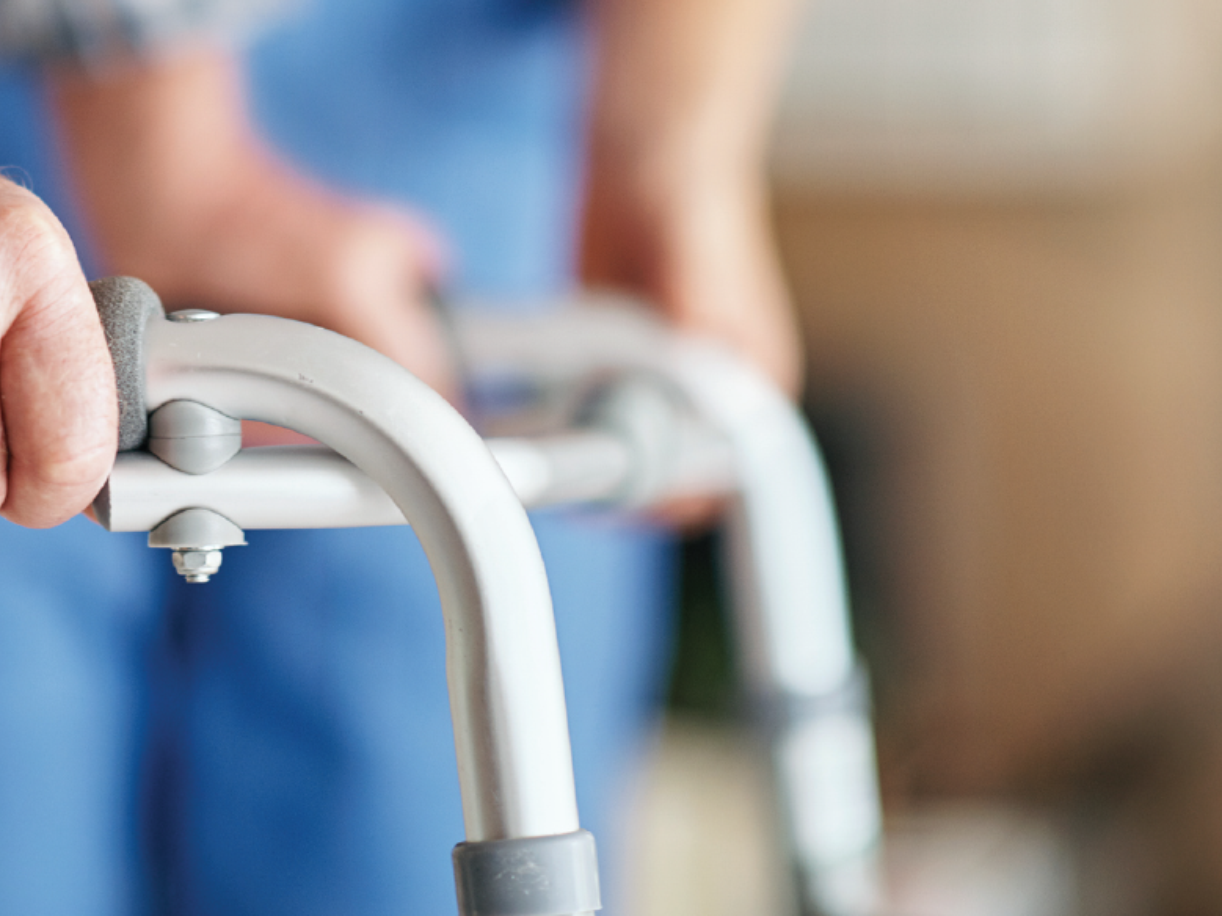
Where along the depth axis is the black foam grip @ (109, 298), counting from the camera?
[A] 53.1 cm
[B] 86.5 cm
A
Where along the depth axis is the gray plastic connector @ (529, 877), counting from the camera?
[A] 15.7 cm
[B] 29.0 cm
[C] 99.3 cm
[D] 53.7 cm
D
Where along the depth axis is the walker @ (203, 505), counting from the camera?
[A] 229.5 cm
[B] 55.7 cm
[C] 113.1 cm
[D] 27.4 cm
B
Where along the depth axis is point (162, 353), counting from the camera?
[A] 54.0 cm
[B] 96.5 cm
A
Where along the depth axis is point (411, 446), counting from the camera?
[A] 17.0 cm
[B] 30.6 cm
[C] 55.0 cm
C
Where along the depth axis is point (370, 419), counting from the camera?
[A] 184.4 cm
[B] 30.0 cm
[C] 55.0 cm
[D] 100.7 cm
C
